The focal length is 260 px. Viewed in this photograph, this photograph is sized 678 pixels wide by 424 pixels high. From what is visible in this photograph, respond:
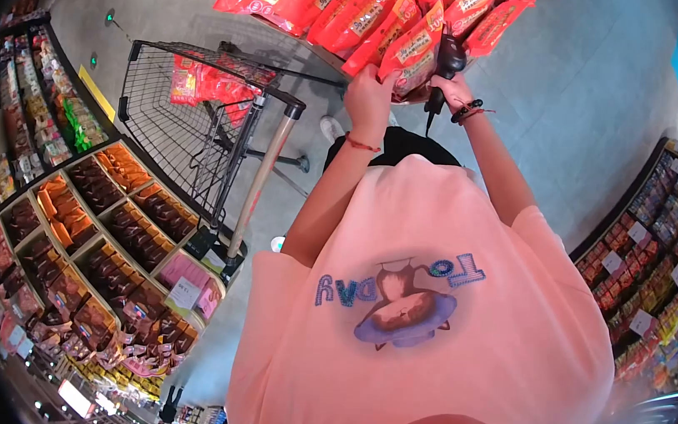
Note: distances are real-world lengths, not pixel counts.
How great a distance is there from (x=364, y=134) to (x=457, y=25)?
27.1 cm

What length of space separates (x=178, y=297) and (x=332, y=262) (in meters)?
1.317

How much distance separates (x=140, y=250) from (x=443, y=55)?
5.413ft

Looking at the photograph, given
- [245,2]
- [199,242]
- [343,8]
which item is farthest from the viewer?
[199,242]

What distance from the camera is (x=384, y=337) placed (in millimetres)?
179

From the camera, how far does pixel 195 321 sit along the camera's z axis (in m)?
1.148

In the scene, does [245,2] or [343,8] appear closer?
[343,8]

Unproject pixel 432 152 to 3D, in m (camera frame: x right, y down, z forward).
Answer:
(0.228, -0.143, 0.584)

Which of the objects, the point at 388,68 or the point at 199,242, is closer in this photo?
the point at 388,68

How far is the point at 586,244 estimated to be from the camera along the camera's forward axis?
4.286 ft

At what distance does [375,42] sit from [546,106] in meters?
1.404

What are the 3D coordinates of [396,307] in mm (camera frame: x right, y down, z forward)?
(47, 80, 201)

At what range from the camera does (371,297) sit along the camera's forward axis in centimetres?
21.6

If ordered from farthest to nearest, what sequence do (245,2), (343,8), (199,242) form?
(199,242)
(245,2)
(343,8)

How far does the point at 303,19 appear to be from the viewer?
1.086 ft

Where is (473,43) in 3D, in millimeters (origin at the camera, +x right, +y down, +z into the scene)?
(221, -277, 313)

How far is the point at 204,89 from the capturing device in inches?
33.44

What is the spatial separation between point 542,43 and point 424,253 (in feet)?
4.913

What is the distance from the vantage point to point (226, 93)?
2.725ft

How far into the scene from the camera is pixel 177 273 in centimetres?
125.7

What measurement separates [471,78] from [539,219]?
118.8 centimetres

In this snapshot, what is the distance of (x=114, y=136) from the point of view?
1.579 meters
